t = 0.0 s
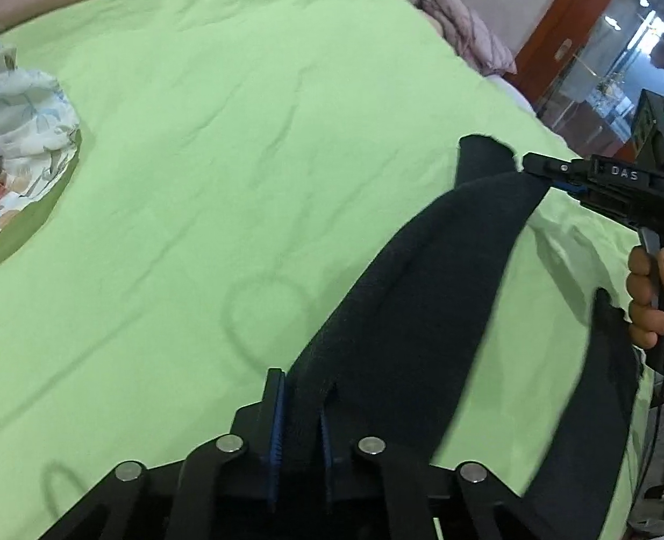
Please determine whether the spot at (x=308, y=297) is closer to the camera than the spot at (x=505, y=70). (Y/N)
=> Y
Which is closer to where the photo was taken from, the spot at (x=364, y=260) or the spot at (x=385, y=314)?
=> spot at (x=385, y=314)
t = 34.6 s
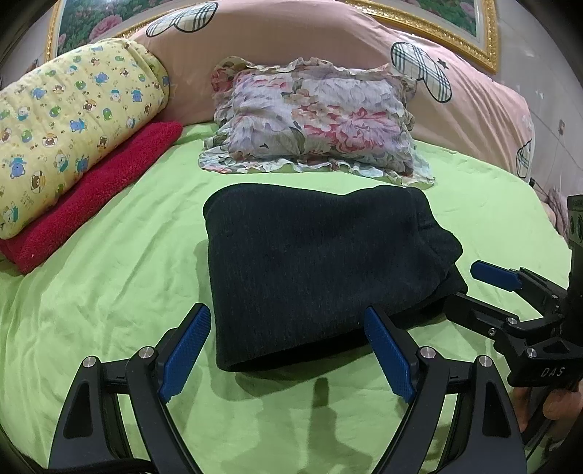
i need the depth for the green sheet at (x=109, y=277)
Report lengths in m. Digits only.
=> 0.185
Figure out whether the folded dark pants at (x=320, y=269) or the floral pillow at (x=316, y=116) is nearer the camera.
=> folded dark pants
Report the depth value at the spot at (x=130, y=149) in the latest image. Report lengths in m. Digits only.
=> 0.346
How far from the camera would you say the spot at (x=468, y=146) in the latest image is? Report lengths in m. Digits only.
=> 0.445
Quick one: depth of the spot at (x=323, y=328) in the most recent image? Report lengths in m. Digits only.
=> 0.114
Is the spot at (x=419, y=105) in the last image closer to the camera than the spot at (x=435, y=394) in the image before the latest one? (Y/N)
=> N
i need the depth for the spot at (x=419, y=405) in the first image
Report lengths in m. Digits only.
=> 0.135
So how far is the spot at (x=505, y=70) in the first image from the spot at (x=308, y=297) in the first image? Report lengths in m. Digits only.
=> 1.550
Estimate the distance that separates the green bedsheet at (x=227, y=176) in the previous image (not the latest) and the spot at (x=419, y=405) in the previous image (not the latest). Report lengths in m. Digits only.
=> 0.146
